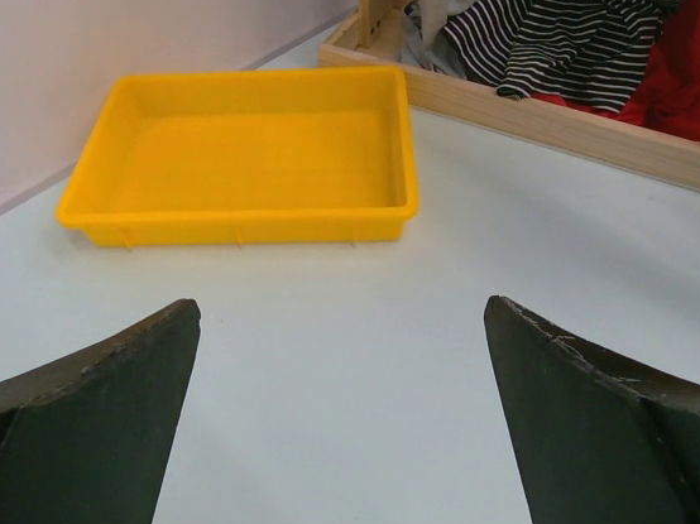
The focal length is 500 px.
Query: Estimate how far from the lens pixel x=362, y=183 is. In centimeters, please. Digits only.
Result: 59.0
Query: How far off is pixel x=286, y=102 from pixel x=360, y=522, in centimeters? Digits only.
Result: 50.4
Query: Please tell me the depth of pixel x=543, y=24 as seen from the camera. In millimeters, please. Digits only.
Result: 606
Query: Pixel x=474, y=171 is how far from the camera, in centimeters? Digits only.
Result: 59.9
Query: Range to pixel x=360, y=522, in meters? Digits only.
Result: 0.387
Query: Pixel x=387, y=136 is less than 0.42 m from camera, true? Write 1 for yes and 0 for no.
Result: 0
